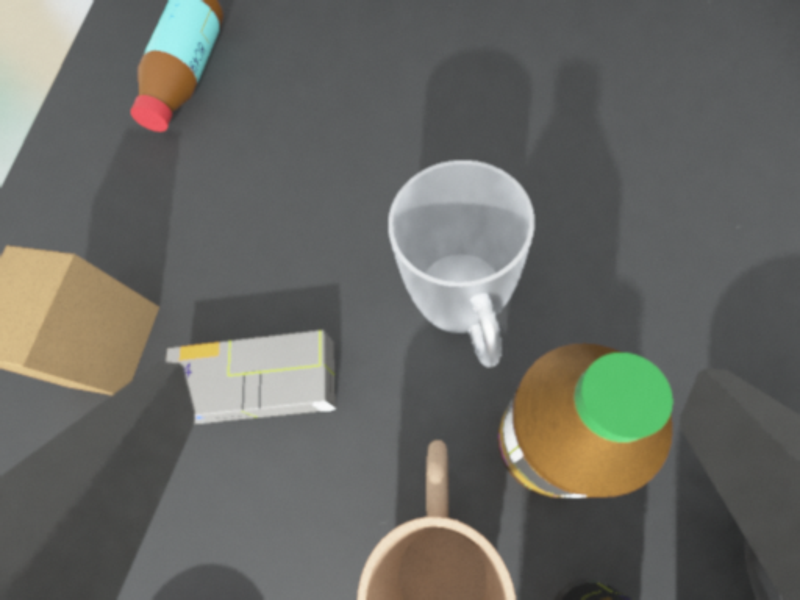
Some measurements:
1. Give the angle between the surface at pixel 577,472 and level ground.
About 58 deg
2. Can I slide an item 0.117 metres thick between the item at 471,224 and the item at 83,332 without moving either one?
Yes
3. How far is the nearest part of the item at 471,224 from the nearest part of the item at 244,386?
About 0.065 metres
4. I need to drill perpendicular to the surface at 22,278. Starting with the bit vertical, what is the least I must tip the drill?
About 0 deg
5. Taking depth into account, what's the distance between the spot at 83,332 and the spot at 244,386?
About 0.109 metres
